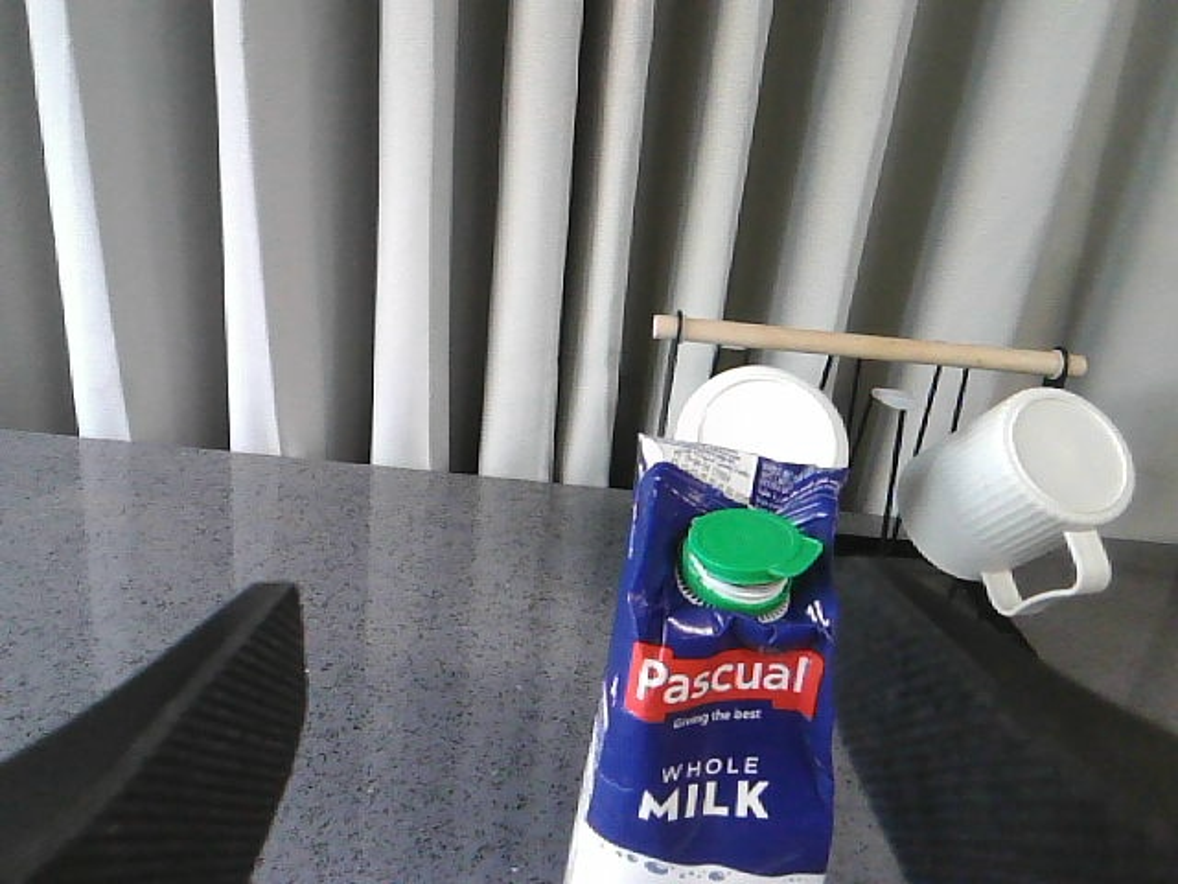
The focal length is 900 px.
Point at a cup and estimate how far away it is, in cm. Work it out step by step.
Position in the image: (1024, 483)
Endpoints: (938, 567), (1127, 448)
Size in the image = sqrt((1127 - 938)^2 + (567 - 448)^2) = 223 px
Real size ≈ 11.4 cm
Depth = focal length * real size / size in the image = 900 * 11.4 / 223 = 46.0 cm
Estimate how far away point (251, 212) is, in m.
0.609
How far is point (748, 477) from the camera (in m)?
0.271
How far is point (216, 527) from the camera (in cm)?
58.5
